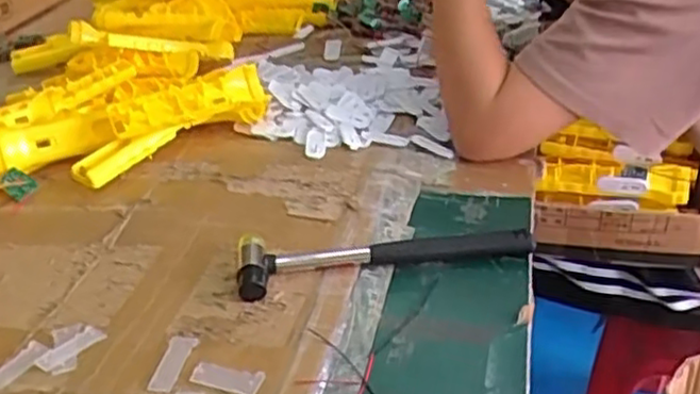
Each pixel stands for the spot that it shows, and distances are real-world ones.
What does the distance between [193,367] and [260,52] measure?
608 millimetres

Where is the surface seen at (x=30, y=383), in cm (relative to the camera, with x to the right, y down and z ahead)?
(-22.0, 12.9, 50.6)

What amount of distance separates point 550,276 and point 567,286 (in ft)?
0.082

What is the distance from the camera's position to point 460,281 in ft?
1.907

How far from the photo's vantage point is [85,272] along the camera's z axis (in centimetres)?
62.5

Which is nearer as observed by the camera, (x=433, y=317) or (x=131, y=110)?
(x=433, y=317)

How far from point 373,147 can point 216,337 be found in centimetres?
29.6

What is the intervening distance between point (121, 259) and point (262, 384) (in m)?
0.212

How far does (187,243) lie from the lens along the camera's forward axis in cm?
64.0

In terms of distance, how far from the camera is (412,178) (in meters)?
0.711

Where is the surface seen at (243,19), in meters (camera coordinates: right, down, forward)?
(-0.161, -0.266, 1.103)

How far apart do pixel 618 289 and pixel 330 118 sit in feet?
1.335

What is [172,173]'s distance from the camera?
74.3cm

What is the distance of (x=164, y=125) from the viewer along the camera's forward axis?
30.14 inches

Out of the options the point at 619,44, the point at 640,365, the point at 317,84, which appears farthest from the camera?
the point at 640,365

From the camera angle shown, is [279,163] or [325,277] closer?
[325,277]

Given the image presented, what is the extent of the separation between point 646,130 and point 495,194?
5.99 inches

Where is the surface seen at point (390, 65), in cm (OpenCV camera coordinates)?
(5.2, -16.6, 92.6)

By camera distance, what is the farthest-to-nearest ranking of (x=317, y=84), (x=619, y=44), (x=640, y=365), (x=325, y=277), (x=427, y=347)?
(x=640, y=365)
(x=317, y=84)
(x=619, y=44)
(x=325, y=277)
(x=427, y=347)

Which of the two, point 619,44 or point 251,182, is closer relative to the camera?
point 619,44

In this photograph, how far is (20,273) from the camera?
0.635 metres

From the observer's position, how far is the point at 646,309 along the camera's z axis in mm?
883

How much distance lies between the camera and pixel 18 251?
0.666 meters
